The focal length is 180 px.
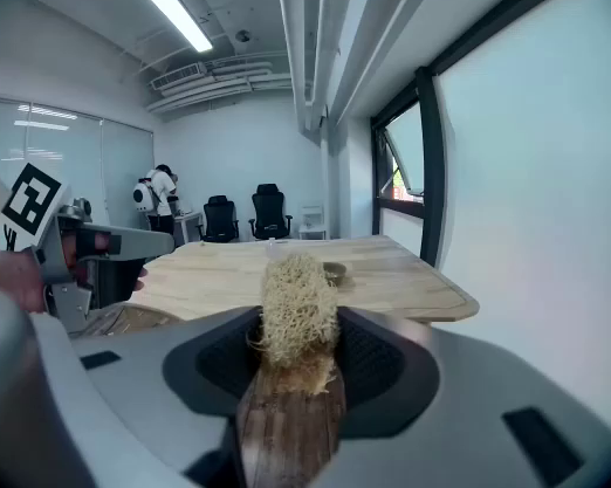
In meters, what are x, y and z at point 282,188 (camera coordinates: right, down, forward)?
(-0.383, -0.919, 2.844)

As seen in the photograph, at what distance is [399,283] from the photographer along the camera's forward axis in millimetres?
564

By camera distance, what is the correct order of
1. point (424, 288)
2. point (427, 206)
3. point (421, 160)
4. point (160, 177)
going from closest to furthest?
point (424, 288), point (427, 206), point (421, 160), point (160, 177)

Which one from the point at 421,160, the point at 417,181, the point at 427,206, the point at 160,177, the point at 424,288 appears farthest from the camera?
the point at 160,177

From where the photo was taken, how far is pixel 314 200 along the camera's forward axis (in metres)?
2.892

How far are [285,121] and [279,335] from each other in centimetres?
321.9

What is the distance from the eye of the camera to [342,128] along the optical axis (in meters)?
1.884

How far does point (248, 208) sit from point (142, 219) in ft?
6.383

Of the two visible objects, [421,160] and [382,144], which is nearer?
[421,160]

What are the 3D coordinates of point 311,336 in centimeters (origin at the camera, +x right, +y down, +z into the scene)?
(0.3, 4.5, 8.3)

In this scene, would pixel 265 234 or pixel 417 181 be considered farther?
pixel 265 234

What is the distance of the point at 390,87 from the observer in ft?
3.009

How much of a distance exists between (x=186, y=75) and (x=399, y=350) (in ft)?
11.583

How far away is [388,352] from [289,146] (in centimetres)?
308.2

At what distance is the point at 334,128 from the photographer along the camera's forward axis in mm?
2323

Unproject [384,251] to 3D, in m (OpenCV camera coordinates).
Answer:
(0.394, 0.040, 0.848)

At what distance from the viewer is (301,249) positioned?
3.088ft

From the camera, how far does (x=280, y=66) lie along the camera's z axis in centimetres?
186.2

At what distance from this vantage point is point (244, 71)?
5.967ft

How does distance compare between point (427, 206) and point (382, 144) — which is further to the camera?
point (382, 144)

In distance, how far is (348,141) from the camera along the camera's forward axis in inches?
66.09

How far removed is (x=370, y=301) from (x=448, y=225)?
2.689 ft

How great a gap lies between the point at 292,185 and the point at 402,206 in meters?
1.950
